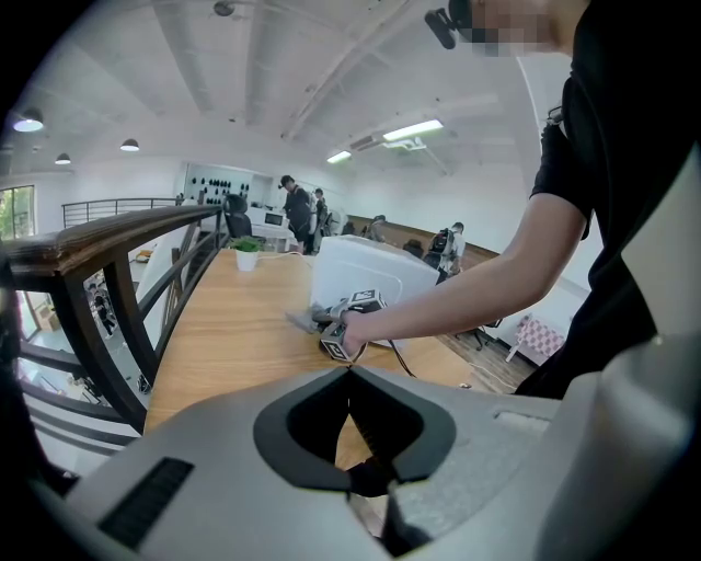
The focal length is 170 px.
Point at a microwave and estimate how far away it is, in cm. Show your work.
Location: (367, 274)
Opposite edges: (313, 272), (432, 268)
Span in pixels = sqrt((432 - 313)^2 + (272 - 268)^2) = 119 px
Physical span: about 29.8 cm
Depth = focal length * physical span / span in pixels = 170 * 29.8 / 119 = 42.6 cm
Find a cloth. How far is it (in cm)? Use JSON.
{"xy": [300, 321], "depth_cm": 43.9}
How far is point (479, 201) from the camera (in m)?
2.527
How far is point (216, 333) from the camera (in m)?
0.338
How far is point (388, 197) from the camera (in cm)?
429.0
